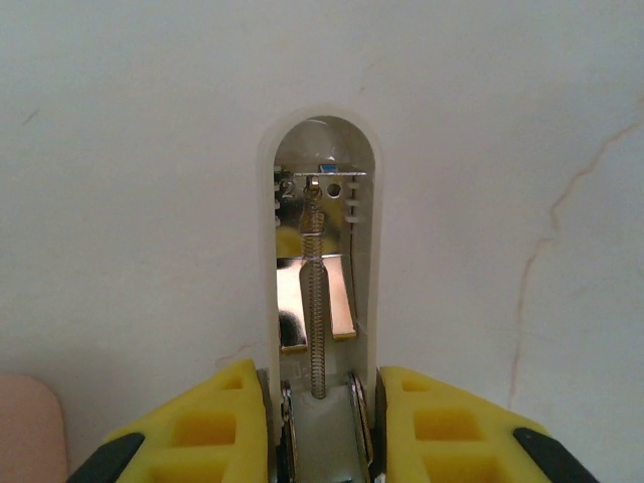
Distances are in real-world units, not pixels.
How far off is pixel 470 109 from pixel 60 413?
0.602ft

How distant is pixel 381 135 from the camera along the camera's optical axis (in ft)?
0.513

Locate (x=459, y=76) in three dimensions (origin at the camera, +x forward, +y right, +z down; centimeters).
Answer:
(16.6, 5.8, -6.9)

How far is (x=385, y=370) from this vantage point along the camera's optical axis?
85 mm

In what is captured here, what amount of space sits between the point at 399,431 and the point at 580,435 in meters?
0.120

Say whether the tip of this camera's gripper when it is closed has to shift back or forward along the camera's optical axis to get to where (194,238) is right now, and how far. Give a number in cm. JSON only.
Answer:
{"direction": "forward", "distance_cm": 4.6}

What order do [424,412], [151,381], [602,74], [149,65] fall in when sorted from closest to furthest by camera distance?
1. [424,412]
2. [151,381]
3. [149,65]
4. [602,74]

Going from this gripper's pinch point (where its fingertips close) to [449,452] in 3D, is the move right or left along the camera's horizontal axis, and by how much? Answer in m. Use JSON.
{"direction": "right", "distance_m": 0.017}

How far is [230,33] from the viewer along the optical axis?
15.7cm

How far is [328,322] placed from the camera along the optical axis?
8.1 cm

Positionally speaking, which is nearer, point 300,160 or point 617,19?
point 300,160

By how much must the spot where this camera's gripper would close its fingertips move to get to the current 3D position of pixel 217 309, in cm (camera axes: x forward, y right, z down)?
(4.2, -3.7, -1.1)

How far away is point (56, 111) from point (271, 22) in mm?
88

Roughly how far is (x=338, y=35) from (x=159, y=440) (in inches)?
6.22

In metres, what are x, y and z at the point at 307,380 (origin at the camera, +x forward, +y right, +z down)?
(0.083, -0.003, 0.029)

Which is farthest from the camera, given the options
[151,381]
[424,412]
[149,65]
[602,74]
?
[602,74]

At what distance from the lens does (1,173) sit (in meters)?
0.136

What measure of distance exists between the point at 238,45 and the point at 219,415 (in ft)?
0.461

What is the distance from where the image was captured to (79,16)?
0.495 ft

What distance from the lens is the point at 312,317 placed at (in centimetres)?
8.0

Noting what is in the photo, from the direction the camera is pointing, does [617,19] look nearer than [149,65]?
No

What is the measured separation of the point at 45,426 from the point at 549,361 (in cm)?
17.1

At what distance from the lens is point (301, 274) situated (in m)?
0.080

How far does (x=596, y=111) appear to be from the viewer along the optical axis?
17.1 cm

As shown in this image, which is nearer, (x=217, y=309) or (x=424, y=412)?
(x=424, y=412)

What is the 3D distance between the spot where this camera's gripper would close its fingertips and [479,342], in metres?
0.076

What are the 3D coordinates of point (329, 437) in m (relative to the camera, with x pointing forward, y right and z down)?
(0.075, 0.001, 0.037)
